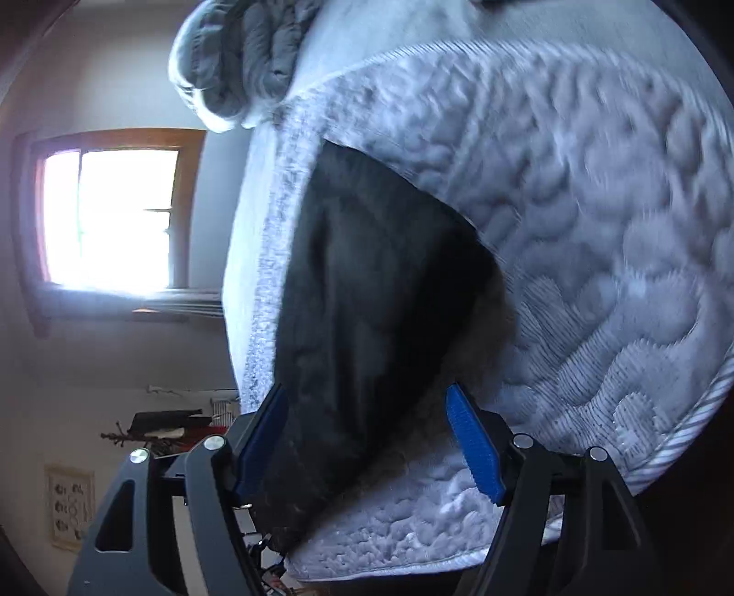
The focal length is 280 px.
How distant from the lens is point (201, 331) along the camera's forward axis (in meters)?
2.44

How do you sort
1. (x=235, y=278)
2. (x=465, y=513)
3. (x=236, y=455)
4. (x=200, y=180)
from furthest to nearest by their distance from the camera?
(x=200, y=180)
(x=235, y=278)
(x=465, y=513)
(x=236, y=455)

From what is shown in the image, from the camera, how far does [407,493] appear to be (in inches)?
6.61

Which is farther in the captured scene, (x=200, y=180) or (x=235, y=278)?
(x=200, y=180)

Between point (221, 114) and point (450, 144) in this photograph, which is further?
point (221, 114)

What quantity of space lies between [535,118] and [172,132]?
2.33 metres

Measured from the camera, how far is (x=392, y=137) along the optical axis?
0.18 m

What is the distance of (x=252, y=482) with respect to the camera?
0.07m

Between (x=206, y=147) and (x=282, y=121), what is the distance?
5.221ft

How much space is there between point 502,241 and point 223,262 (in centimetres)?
240.8

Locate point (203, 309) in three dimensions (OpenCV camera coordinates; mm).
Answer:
(-1417, -25, 2147)

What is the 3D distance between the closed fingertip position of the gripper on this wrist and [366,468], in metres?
0.13

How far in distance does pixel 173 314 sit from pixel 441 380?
109.64 inches

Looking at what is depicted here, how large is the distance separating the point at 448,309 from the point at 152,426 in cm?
264.8

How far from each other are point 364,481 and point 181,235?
2.37 m

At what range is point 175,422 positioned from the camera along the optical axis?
184.4 centimetres

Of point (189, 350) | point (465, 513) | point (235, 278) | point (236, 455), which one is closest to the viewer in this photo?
point (236, 455)

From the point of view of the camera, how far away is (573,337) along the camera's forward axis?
0.09 meters

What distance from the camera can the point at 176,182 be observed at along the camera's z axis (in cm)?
162.0

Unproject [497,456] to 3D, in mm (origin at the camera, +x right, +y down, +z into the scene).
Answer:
(38, 41, 67)

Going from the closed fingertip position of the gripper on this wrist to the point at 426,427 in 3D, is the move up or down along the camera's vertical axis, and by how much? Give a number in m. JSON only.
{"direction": "down", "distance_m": 0.033}

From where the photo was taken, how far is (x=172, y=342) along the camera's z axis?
2.35 m

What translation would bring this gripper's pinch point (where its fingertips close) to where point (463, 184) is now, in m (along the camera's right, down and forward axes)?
(0.051, -0.106, 0.006)

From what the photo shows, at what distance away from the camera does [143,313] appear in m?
2.05

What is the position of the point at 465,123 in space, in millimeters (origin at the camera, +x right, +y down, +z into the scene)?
(56, -109, 128)

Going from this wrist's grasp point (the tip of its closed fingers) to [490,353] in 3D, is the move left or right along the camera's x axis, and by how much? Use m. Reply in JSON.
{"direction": "right", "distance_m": 0.057}

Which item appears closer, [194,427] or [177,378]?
[194,427]
